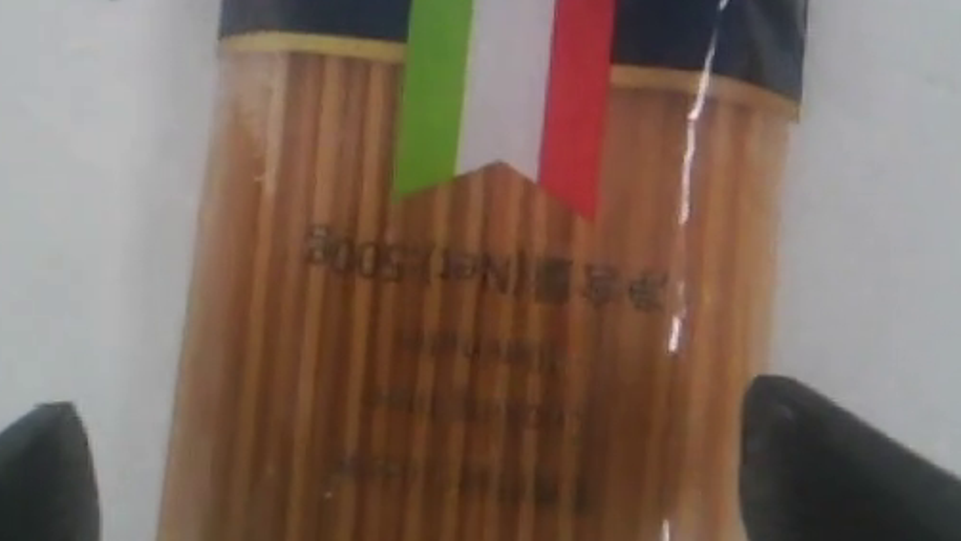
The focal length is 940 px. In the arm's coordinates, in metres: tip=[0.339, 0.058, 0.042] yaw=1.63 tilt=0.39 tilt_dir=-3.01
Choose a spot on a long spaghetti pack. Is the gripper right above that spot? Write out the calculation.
Long spaghetti pack: at (495, 369)
Spot straight below the gripper: (409, 460)
Gap right in the image ≈ 0.013 m
Gap up in the image ≈ 0.012 m
Image right, in the arm's axes = (cos(yaw), sin(yaw)) = (cos(1.63), sin(1.63)) = (-0.059, 0.998)
Image up, in the arm's axes = (-sin(yaw), cos(yaw)) = (-0.998, -0.059)
Move = gap right × image right + gap up × image up = 0.013 × (-0.059, 0.998) + 0.012 × (-0.998, -0.059) = (-0.013, 0.012) m
New position = tip + move = (0.339, 0.058) + (-0.013, 0.012) = (0.326, 0.070) m
Distance to move = √((-0.013)² + 0.012²) = 0.018 m
Lined up (within 0.02 m)? 0.018 < 0.02, so yes
